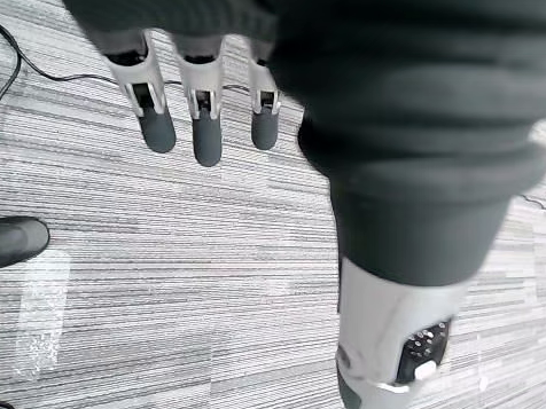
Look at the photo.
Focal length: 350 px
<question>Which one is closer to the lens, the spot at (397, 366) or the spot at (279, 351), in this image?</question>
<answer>The spot at (397, 366).</answer>
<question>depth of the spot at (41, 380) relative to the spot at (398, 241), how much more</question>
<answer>43.8cm.</answer>
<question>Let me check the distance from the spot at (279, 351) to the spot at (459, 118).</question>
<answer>76.0cm.</answer>
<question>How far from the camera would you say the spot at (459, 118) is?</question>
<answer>5.4cm.</answer>
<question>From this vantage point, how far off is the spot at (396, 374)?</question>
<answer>7.9cm.</answer>
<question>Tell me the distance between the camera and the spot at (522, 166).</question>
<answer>6.2cm.</answer>
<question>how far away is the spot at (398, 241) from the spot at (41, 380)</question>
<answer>62.9cm.</answer>
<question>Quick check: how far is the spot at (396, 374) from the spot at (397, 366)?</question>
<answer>0.3cm.</answer>
